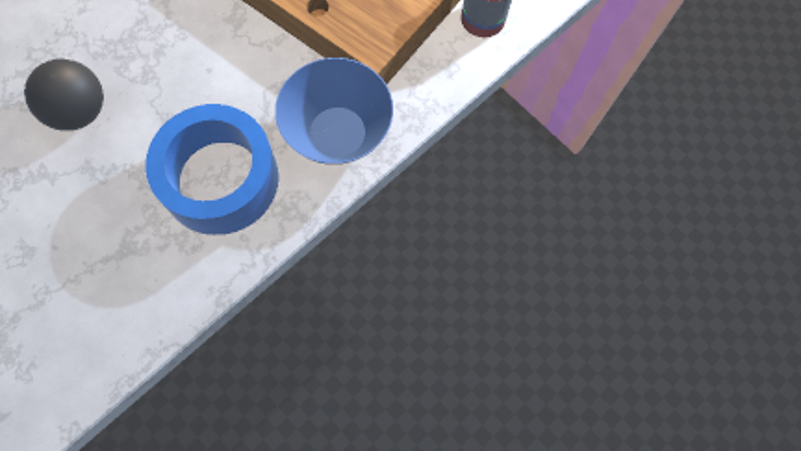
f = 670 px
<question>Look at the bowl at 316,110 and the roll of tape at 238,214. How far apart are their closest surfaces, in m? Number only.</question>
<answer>0.012</answer>
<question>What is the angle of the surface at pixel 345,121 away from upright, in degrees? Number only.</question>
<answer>89</answer>
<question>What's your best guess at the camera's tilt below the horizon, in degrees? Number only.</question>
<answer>72</answer>
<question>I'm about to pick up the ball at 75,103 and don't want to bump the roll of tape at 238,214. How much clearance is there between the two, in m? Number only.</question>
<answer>0.071</answer>
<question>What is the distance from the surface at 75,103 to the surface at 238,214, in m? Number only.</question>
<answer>0.178</answer>
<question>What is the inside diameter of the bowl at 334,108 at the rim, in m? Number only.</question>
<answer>0.102</answer>
